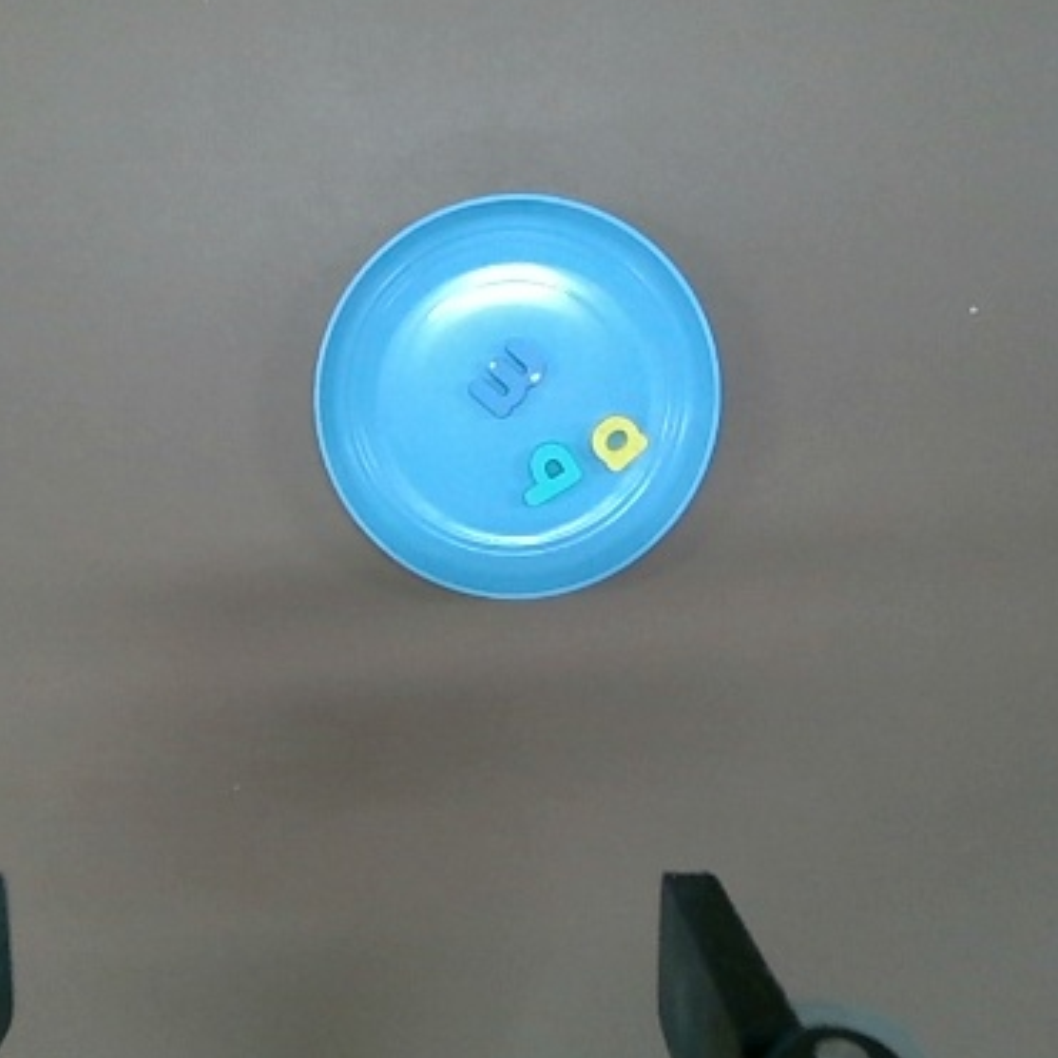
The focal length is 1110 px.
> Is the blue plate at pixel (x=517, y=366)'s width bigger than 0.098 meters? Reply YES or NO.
YES
